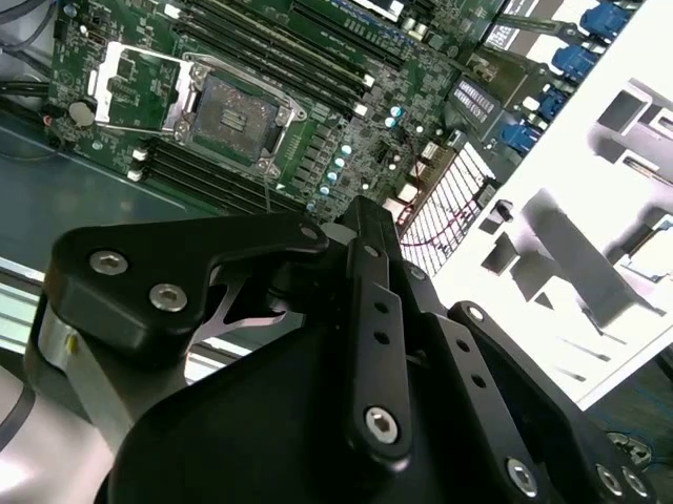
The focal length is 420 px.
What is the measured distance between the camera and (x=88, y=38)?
0.997 feet

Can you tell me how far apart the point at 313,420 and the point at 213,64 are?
0.311 metres

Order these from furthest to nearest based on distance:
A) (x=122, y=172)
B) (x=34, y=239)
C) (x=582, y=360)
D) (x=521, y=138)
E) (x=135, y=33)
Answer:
(x=582, y=360), (x=122, y=172), (x=135, y=33), (x=34, y=239), (x=521, y=138)

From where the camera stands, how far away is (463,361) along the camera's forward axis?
0.090 m

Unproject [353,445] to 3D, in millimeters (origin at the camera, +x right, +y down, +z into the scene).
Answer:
(3, 29, 60)

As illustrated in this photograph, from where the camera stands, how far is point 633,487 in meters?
0.081

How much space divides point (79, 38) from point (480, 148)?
1.005 feet

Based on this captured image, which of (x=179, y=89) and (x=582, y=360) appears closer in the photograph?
(x=179, y=89)

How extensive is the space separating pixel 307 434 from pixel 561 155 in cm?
18.1

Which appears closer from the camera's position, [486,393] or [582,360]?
[486,393]

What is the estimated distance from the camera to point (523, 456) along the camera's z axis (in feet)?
0.232

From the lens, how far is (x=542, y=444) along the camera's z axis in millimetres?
92

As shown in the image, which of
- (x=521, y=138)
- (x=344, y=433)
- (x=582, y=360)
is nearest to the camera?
(x=344, y=433)

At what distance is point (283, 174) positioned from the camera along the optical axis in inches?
14.26

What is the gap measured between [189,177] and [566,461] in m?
0.346

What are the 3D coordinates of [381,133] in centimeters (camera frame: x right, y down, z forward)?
(3.8, -9.4, 34.0)

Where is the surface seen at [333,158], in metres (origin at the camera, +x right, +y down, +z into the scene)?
(-0.001, -0.076, 0.352)

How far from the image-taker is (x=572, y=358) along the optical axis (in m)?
0.492

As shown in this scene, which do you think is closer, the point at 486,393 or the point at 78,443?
the point at 486,393

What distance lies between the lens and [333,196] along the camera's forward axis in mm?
371

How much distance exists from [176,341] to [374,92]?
0.952 feet

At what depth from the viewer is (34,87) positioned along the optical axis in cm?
34.1

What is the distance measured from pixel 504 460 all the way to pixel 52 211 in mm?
332
